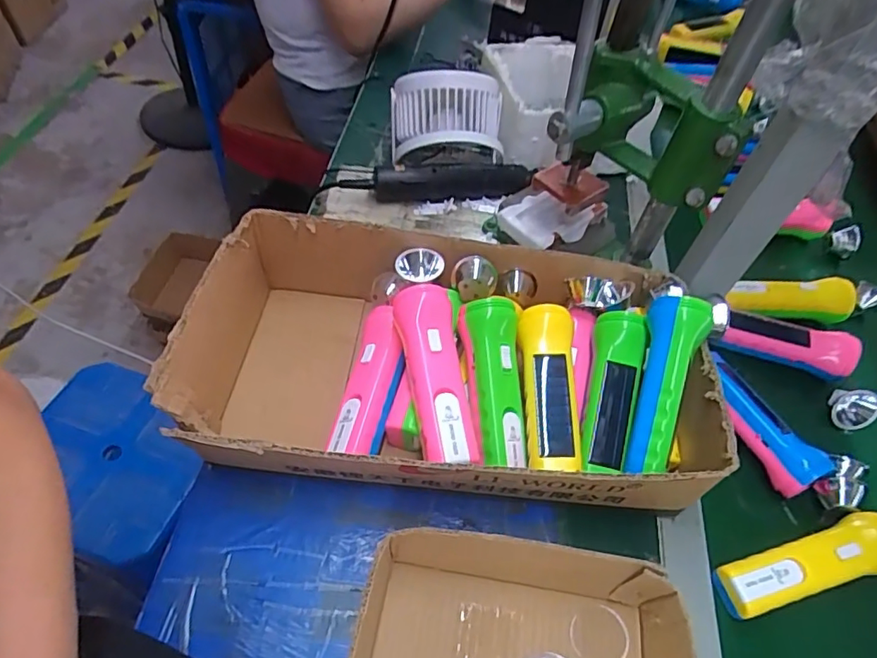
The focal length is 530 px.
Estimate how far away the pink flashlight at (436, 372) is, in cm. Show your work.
Edge pixels: (421, 282), (449, 464)
Actual size ≈ 15.6 cm
Size in the image = √((449 − 421)² + (464 − 282)²) = 184 px
Depth = focal length × actual size / size in the image = 530 × 15.6 / 184 = 44.9 cm
